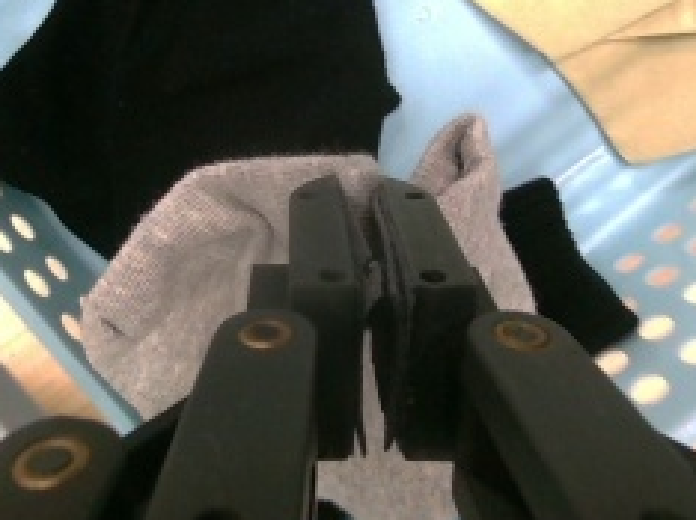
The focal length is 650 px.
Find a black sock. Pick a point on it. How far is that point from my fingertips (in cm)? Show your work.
Where the fingertips would meet: pixel (349, 233), depth ≈ 11.4 cm
Black sock: pixel (575, 301), depth ≈ 18.0 cm
Ahead = object depth − fingertip depth = 18.0 − 11.4 = 6.6 cm
Right of the fingertips ≈ 6.9 cm
Down from the fingertips ≈ 2.4 cm
Distance = √(ahead² + right² + down²) = √(6.6² + 6.9² + 2.4²) = 9.8 cm
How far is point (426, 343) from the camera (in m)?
0.079
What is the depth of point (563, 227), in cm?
20.5
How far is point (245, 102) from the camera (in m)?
0.187
